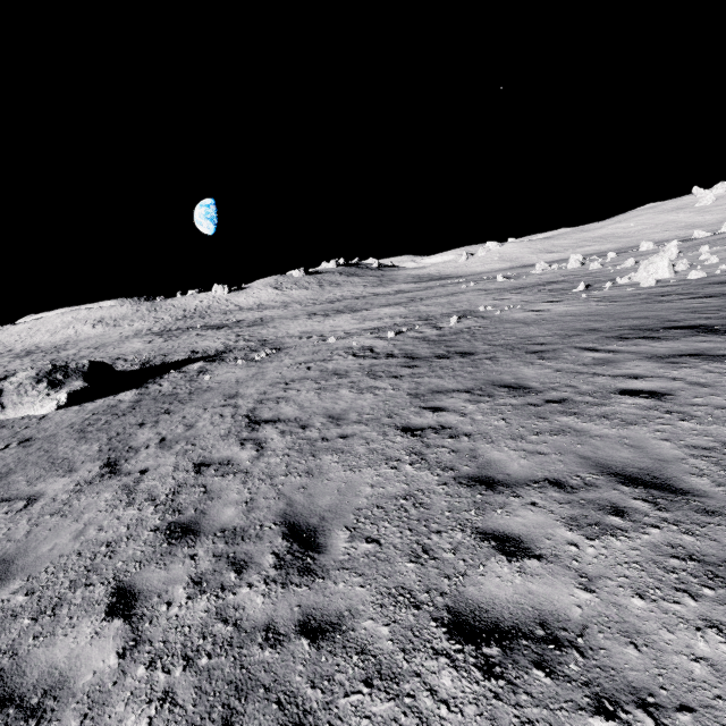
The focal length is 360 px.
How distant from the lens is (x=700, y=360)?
770 centimetres

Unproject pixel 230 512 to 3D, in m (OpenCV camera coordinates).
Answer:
(-1.91, 2.15, 5.24)

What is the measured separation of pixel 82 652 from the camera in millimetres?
3355

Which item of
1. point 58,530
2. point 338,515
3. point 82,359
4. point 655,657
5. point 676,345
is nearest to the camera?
point 655,657

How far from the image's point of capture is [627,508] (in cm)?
388

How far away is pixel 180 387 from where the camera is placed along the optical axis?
16.7 metres

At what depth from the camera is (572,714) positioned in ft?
7.41

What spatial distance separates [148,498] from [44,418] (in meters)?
13.6

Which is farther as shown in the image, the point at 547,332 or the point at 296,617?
the point at 547,332

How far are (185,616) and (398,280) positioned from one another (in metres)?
78.9

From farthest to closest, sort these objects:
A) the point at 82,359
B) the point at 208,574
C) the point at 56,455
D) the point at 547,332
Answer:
1. the point at 82,359
2. the point at 547,332
3. the point at 56,455
4. the point at 208,574

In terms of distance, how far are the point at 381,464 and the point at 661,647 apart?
147 inches

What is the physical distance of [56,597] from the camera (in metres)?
4.16

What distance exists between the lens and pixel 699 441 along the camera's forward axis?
4836 mm

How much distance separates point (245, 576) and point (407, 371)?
8057mm

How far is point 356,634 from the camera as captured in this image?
3.04 meters

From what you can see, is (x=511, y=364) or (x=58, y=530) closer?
(x=58, y=530)

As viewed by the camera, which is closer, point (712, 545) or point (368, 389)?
point (712, 545)

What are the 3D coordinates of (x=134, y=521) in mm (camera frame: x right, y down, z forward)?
(-3458, 2394, 5492)

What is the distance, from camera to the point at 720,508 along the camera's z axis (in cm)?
365

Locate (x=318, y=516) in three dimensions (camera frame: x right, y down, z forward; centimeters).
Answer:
(-59, 201, 475)

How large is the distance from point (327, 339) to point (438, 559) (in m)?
19.1

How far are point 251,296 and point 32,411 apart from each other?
6393 cm
